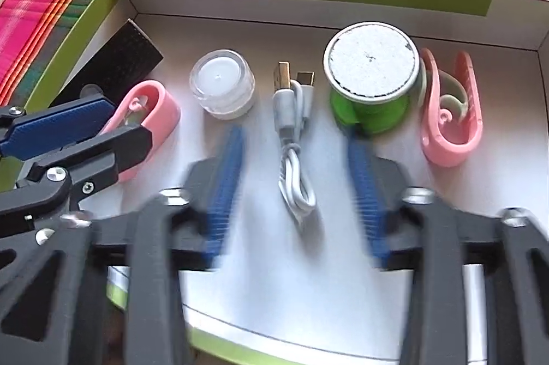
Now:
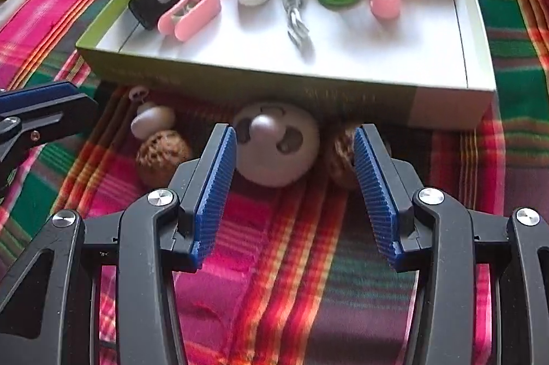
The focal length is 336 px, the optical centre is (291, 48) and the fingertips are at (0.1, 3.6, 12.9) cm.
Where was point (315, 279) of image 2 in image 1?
out of view
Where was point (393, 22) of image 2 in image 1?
[456, 171]
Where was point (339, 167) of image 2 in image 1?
out of view
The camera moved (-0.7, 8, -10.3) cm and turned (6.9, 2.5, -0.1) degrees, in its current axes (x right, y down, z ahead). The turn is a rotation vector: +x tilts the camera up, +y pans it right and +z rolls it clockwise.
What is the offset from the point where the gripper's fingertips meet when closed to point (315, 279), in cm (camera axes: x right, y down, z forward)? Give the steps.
Match in image 1: out of view, so can't triangulate
Estimated depth ≈ 11.5 cm
Right of the camera ≈ 1.0 cm
Down from the camera ≈ 9.5 cm
From the fingertips = (right, down, depth) - fingertips = (1.0, 9.5, 11.5) - (0.1, 3.6, 12.9) = (0.9, 5.9, -1.4) cm
Between the fingers? no
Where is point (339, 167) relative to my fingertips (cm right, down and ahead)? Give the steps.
Match in image 1: out of view, so can't triangulate
Estimated depth ≈ 13.1 cm
Right of the camera ≈ 1.9 cm
Down from the camera ≈ 4.9 cm
From the fingertips = (right, down, depth) - fingertips = (1.9, 4.9, 13.1) - (0.1, 3.6, 12.9) = (1.8, 1.3, 0.2) cm
Between the fingers? maybe
